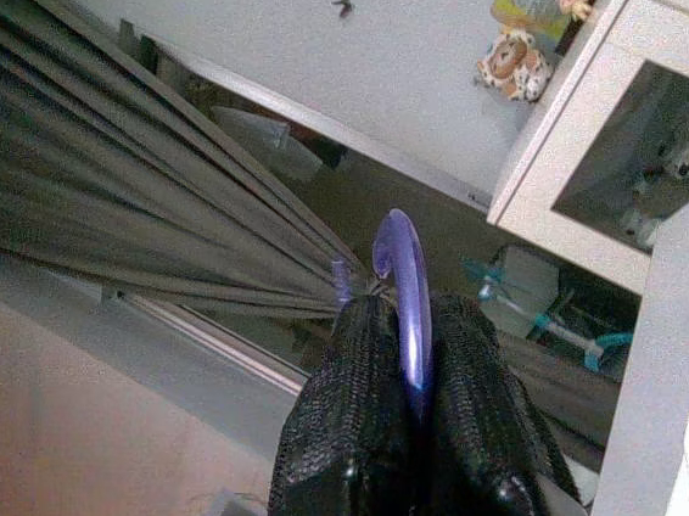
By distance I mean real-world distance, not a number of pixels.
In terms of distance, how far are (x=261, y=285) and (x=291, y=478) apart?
1.346m

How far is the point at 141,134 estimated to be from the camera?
51.98 inches

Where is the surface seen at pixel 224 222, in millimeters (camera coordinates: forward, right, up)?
(1356, -328, 98)

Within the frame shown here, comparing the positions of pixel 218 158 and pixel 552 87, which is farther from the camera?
pixel 218 158

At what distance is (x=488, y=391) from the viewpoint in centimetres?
6.4

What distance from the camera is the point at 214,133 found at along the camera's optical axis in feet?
4.258

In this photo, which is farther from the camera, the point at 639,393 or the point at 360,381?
the point at 639,393

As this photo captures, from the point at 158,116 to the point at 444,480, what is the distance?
139.6 cm

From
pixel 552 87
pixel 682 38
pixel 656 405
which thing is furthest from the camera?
pixel 552 87

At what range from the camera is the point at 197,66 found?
4.416ft

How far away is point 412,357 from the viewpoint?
70 mm

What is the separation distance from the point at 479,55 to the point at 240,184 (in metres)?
0.678

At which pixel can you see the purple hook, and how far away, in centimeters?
(401,285), 7.7 centimeters

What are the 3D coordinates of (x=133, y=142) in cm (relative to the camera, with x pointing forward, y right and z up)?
(135.5, -57.5, 31.3)

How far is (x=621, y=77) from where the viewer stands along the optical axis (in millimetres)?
671

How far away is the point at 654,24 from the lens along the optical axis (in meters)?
0.631

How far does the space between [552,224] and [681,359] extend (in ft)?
1.281

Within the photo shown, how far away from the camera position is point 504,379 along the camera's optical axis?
0.067 m
